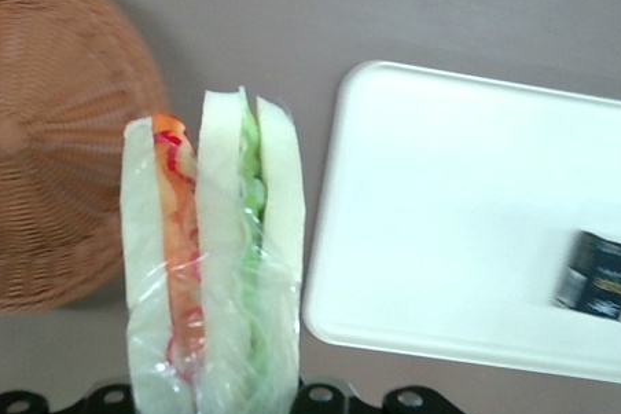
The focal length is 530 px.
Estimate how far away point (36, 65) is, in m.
0.452
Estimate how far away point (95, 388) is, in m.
0.119
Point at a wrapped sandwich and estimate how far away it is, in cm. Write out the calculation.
Position in the image: (209, 293)
Opposite edges: (127, 299), (298, 291)
Span in the image = √((298 − 127)² + (299 − 291)²) = 171 px
Actual span ≈ 4.2 cm
Depth = focal length × actual span / span in the image = 530 × 4.2 / 171 = 13.0 cm
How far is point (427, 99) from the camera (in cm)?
47.2
